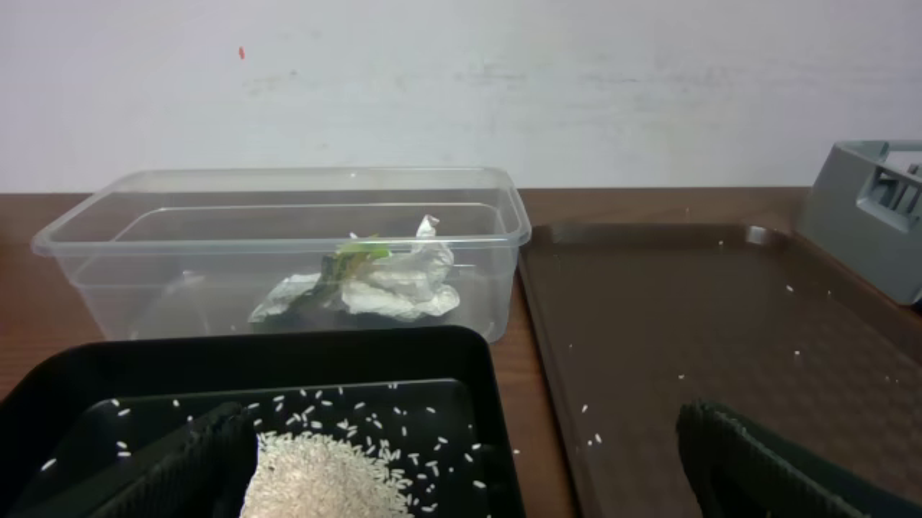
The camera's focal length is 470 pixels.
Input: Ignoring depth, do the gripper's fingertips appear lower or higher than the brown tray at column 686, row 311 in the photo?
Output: In the photo, the gripper's fingertips appear lower than the brown tray at column 686, row 311.
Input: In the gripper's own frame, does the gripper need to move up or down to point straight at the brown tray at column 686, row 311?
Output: Move down.
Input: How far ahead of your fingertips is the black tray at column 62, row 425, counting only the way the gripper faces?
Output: Roughly 135 mm ahead of the tips.
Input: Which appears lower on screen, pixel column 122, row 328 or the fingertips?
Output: In the frame, the fingertips appear lower than pixel column 122, row 328.
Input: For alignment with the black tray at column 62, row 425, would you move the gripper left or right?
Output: Left, as far as I can tell.
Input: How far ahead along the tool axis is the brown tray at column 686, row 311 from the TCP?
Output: Around 269 mm forward.
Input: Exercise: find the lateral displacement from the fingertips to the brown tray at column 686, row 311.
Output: 189 mm to the right.
